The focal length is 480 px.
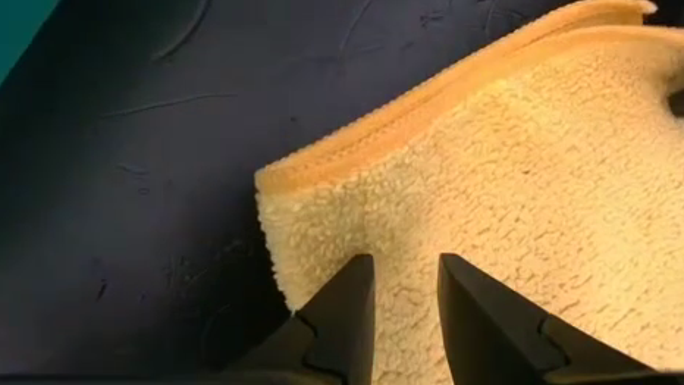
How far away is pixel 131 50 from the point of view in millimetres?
119

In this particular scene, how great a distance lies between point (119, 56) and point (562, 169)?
0.123 meters

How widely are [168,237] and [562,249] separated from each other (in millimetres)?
108

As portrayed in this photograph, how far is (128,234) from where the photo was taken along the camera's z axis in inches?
4.54

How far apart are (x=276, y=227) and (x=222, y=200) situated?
1.6 centimetres

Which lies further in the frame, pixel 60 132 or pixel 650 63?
pixel 650 63

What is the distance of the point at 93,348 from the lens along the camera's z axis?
0.112 metres

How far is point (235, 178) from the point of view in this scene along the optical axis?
121 mm

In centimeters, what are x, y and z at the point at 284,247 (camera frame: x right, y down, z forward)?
(-1.4, 1.3, 11.6)

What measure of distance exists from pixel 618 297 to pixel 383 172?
0.271ft

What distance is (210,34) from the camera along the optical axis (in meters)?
0.122

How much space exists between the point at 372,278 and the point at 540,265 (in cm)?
6.3

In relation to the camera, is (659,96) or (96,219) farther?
(659,96)

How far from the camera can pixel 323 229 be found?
4.64 inches

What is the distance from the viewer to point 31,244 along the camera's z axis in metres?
0.111

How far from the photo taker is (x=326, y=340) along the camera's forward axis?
2.61 inches

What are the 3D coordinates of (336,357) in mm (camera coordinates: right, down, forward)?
(-1, 21, 61)

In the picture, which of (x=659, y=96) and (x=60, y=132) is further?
(x=659, y=96)

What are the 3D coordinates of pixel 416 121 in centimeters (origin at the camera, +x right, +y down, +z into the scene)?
(2.0, -1.9, 12.5)

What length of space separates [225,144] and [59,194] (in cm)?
3.9

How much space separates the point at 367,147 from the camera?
121 millimetres
